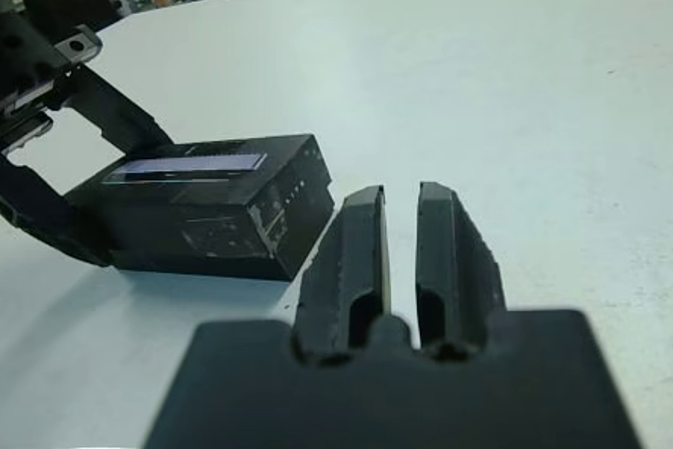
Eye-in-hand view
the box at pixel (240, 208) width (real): 2.5 in
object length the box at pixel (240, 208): 4.1 in
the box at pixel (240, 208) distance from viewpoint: 6.6 in
